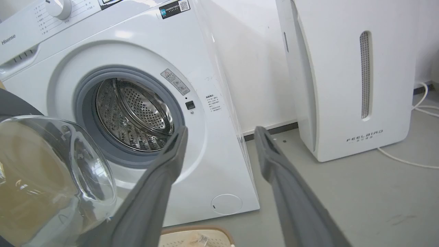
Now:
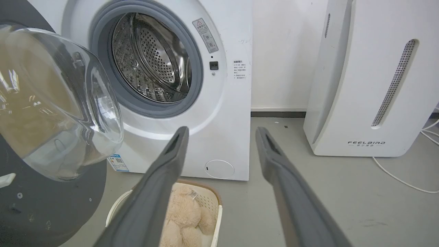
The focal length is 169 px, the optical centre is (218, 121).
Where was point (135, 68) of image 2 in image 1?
[125, 124]
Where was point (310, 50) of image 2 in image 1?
[282, 66]
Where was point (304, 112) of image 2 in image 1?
[296, 123]
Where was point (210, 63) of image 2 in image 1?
[186, 103]
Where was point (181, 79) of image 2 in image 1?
[171, 122]
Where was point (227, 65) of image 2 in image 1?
[201, 101]
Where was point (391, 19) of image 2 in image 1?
[337, 21]
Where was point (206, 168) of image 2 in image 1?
[213, 206]
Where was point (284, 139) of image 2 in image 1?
[285, 154]
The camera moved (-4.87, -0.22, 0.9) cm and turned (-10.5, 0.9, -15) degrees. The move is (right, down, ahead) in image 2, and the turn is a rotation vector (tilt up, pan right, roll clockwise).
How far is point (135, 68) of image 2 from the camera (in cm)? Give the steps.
In image 1: (125, 124)
Lens distortion: small
With the camera's turn undone = (125, 124) rotated by (10.5, -0.9, 15) degrees = (126, 67)
Parallax in x = 126 - 135 = -9 px, too small to triangulate
Depth ≈ 69.9 cm
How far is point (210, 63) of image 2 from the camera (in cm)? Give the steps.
In image 1: (186, 103)
Lens distortion: small
With the camera's turn undone = (186, 103) rotated by (10.5, -0.9, 15) degrees = (192, 62)
Parallax in x = 192 - 210 = -18 px
Pixels from centre = 192 - 218 = -26 px
Depth = (focal length × move right - pixels from centre × move ahead) / parallax = (169 × (-4.87) - (-26) × 0.9) / (-18) = (-823.03 - (-23.4)) / (-18) = -799.63 / (-18) = 44.4 cm
